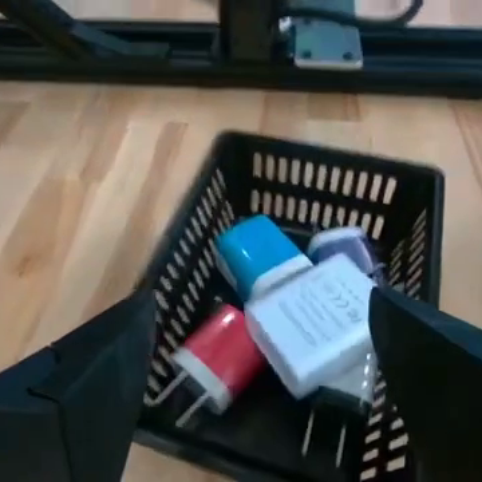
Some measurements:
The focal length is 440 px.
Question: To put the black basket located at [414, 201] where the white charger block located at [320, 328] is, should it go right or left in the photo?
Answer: left

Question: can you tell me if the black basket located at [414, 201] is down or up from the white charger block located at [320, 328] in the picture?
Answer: up

